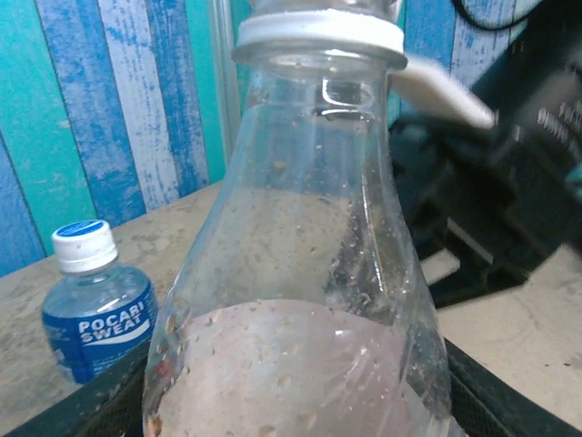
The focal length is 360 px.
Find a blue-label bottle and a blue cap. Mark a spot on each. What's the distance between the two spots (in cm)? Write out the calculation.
Blue-label bottle: pixel (95, 319), depth ≈ 19.4 cm
Blue cap: pixel (84, 245), depth ≈ 19.6 cm
Gap across the image ≈ 4.1 cm
Depth gap = 19.6 - 19.4 = 0.2 cm
Distance = √(gap across the image² + depth gap²) = √(4.1² + 0.2²) = 4.1 cm
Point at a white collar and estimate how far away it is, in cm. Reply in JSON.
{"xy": [318, 32], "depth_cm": 6.6}
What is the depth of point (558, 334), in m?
0.329
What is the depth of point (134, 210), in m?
0.666
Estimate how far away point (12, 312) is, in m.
0.398
